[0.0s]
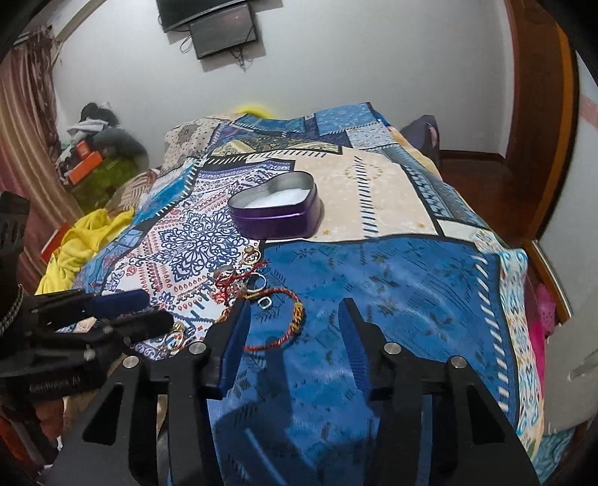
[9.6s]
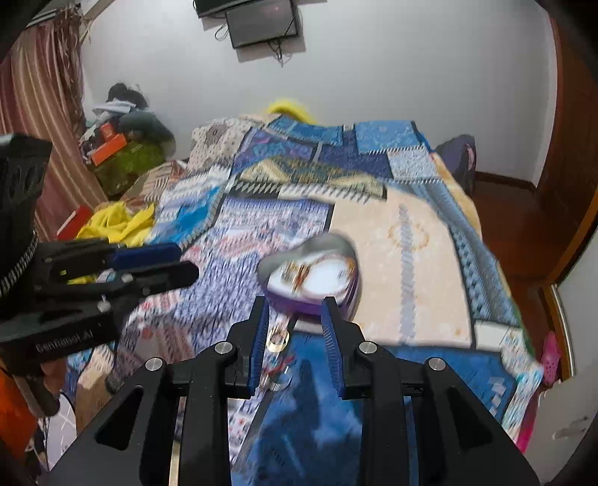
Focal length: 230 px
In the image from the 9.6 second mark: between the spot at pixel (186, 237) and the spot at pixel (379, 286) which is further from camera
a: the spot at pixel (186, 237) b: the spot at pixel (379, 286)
a
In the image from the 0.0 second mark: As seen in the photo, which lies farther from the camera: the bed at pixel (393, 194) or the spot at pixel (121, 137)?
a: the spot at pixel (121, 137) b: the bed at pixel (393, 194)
a
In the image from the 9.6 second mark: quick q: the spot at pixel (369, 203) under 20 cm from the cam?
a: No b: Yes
a
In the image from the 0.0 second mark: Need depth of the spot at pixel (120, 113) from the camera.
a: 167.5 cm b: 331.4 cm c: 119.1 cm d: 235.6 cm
c
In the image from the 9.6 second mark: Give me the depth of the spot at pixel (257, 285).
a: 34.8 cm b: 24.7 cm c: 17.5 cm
b
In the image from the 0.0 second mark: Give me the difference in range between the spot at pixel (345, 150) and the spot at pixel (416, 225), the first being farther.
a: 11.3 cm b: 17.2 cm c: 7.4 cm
b
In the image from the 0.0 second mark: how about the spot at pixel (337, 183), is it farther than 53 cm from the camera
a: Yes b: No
b
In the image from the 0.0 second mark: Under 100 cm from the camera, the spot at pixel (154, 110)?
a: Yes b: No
b
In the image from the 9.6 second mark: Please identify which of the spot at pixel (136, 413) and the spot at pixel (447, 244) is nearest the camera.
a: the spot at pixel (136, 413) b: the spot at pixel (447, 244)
a
